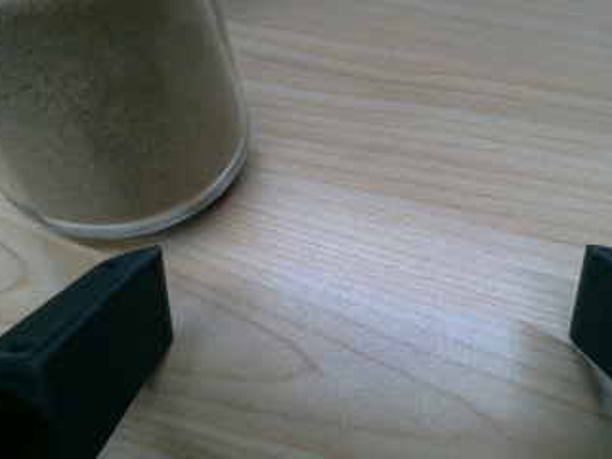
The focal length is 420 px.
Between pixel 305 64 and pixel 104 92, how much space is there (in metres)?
0.133

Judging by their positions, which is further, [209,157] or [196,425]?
[209,157]

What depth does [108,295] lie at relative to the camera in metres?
0.077

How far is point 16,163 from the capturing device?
0.128 m

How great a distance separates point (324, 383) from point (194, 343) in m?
0.044

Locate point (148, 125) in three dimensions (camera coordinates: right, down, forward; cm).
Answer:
(-4.7, -3.1, 12.6)

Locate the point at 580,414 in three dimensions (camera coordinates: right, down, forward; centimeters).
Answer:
(7.9, 5.3, 11.4)

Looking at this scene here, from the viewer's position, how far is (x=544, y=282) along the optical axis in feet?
0.455

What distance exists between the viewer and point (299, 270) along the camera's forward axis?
149 mm

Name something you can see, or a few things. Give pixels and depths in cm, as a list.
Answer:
- jar [88,106]: 11.5 cm

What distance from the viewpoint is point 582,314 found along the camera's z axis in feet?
0.302

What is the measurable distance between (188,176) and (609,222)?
0.513 ft

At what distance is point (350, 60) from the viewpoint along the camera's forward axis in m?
0.224

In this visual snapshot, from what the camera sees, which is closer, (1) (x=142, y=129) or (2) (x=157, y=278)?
(2) (x=157, y=278)

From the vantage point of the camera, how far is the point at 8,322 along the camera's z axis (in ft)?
0.472

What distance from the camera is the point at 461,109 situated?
0.194 meters

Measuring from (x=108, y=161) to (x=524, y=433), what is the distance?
144 millimetres

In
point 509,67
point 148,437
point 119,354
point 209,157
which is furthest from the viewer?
point 509,67
